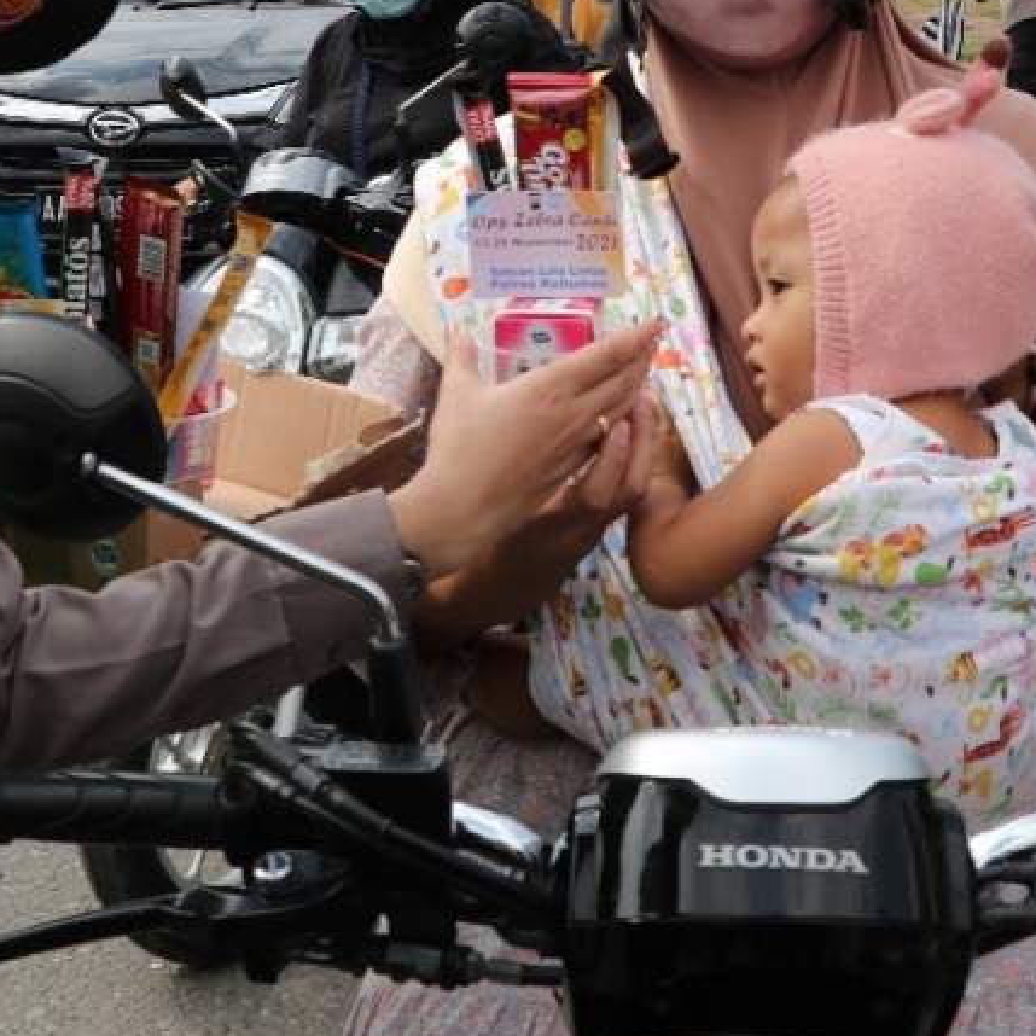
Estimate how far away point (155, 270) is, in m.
4.176
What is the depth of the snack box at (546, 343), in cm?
173.6
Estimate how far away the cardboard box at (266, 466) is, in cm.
212.3
